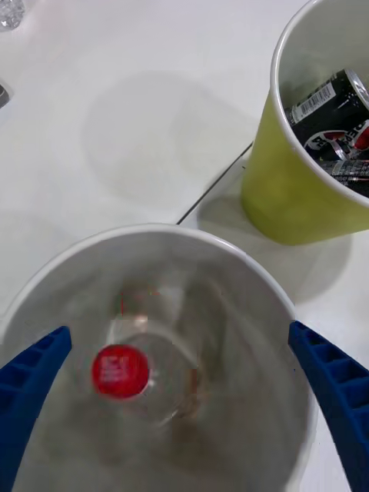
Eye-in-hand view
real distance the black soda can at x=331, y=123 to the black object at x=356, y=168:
0.053 meters
